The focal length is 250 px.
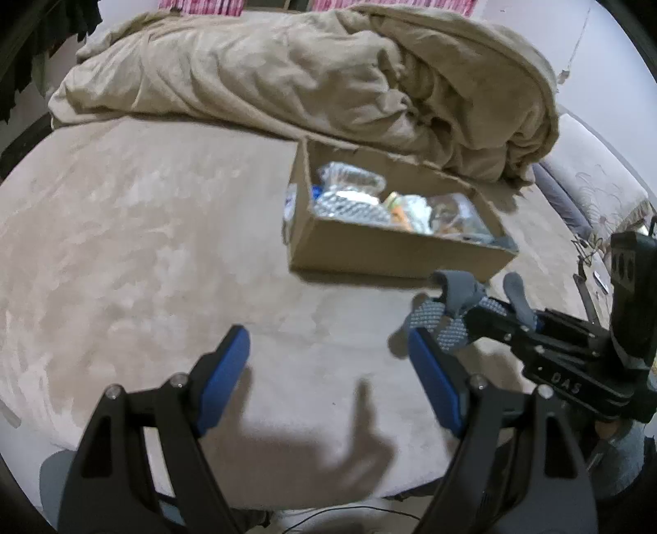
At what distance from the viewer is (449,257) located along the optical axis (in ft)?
0.699

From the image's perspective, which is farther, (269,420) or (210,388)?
(269,420)

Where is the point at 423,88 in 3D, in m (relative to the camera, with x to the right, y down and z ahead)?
(0.170, -0.309, 0.338)

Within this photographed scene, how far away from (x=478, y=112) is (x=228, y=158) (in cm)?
40.2

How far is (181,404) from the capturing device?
0.206 feet

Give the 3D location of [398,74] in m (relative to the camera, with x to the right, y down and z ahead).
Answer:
(0.122, -0.326, 0.328)

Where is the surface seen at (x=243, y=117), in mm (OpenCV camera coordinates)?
(-130, -230, 328)

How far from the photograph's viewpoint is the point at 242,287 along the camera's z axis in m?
0.187

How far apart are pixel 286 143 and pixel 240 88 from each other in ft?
0.406

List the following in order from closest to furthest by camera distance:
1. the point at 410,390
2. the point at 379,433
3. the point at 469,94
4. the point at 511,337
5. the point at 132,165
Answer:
the point at 511,337 < the point at 379,433 < the point at 410,390 < the point at 132,165 < the point at 469,94

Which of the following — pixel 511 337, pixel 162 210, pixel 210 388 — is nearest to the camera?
pixel 210 388

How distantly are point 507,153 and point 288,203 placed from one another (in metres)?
0.628

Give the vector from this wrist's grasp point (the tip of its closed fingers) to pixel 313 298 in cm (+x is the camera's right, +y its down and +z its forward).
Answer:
(-1.1, -0.8, 6.9)

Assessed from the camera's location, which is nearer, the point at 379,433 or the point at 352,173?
the point at 379,433

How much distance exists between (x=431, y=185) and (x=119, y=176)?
39.9 centimetres

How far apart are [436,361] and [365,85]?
375 mm

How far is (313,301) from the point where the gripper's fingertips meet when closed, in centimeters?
6.9

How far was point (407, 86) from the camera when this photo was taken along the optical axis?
0.346 m

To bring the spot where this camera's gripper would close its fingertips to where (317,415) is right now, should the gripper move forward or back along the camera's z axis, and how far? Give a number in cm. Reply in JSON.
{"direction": "forward", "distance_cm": 2.2}

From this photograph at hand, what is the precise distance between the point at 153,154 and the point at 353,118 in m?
0.300

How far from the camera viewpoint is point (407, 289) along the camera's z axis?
23.6cm

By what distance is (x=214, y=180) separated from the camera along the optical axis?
25.5 cm

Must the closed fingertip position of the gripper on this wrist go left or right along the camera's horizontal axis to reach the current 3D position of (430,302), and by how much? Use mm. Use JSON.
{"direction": "right", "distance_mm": 76}

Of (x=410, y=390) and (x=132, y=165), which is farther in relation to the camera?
(x=132, y=165)

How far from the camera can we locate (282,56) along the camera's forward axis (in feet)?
0.937

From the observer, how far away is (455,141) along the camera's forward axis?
1.306ft

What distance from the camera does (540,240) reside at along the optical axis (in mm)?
454
